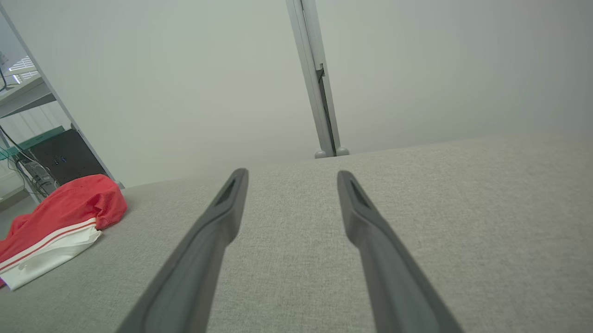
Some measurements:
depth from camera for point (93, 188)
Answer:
18 inches
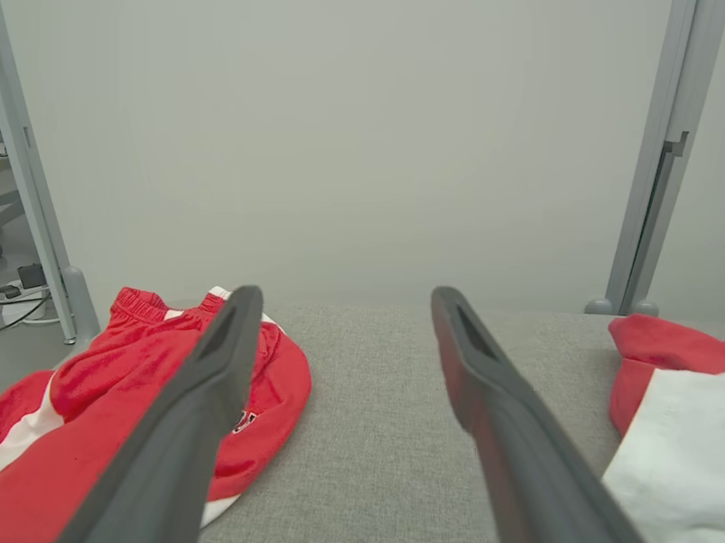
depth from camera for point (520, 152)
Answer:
25 inches
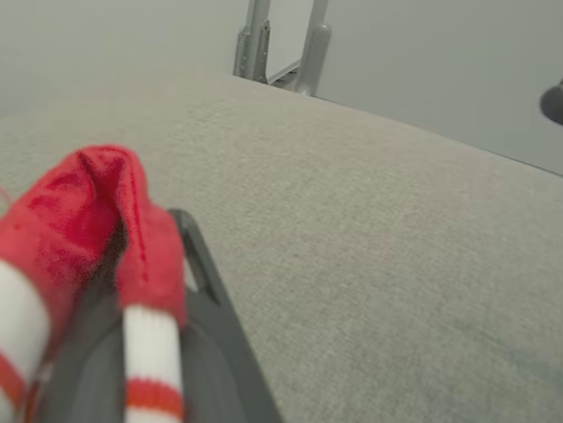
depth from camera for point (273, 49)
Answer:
50 inches
